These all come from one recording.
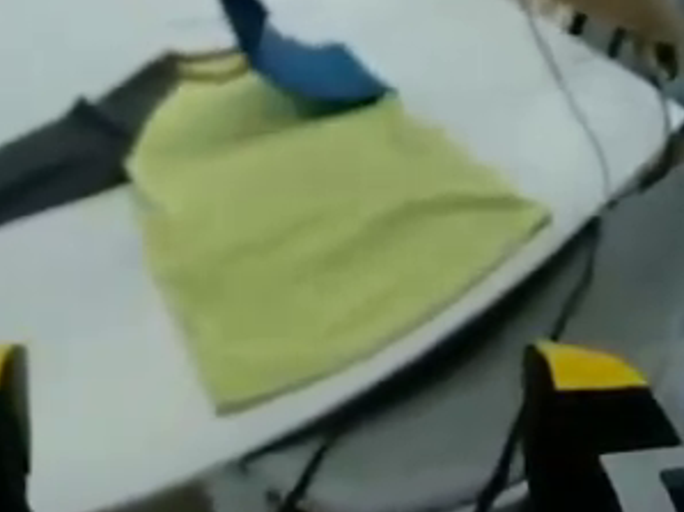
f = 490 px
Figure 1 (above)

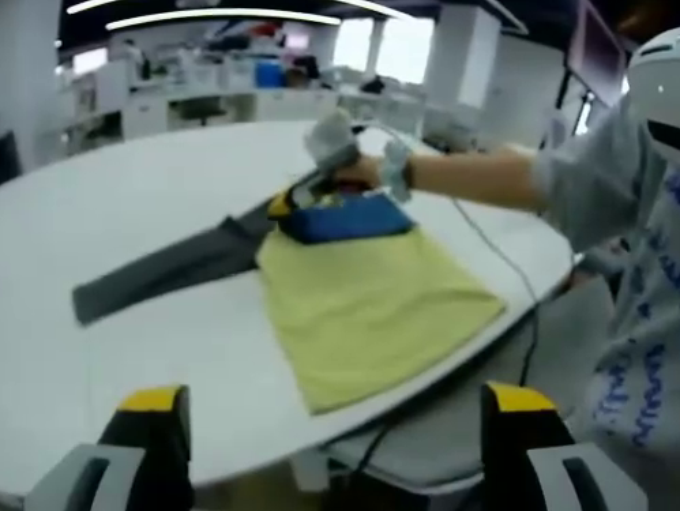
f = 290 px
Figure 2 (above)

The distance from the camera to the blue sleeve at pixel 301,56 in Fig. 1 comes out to 57.1 centimetres.
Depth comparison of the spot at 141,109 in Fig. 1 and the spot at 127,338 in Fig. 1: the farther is the spot at 141,109 in Fig. 1.
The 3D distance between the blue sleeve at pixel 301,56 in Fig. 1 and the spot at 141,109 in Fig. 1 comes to 21.4 centimetres.
